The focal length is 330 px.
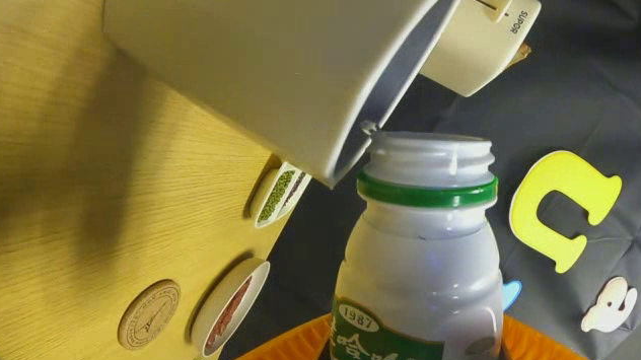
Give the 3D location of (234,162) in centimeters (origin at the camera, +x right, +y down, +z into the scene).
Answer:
(-8.2, -1.8, 30.9)

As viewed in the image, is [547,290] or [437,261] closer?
[437,261]

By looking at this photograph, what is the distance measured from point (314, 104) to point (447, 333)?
75 millimetres

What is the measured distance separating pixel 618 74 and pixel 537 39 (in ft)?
1.00

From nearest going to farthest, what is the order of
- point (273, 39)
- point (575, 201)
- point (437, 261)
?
point (273, 39)
point (437, 261)
point (575, 201)

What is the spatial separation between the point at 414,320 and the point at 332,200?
67.2 centimetres

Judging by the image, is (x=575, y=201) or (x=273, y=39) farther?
(x=575, y=201)

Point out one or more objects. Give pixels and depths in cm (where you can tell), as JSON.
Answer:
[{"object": "round wooden coaster", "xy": [148, 315]}, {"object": "small white bottle", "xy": [417, 301], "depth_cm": 8.0}, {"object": "large white cup", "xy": [267, 33], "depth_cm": 6.1}, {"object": "cream-coloured appliance", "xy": [485, 39], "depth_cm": 29.8}]

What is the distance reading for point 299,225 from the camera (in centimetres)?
76.9

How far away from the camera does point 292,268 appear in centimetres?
78.3

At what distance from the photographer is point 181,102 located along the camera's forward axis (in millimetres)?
186

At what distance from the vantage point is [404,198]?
0.08 m

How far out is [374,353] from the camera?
0.282 ft

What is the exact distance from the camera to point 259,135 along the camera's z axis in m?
0.07

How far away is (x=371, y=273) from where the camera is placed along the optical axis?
0.289 feet

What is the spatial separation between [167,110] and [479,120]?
2.246 ft

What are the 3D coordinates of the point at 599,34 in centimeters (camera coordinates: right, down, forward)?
(77.0, -51.4, 62.3)

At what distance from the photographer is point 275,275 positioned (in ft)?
2.60
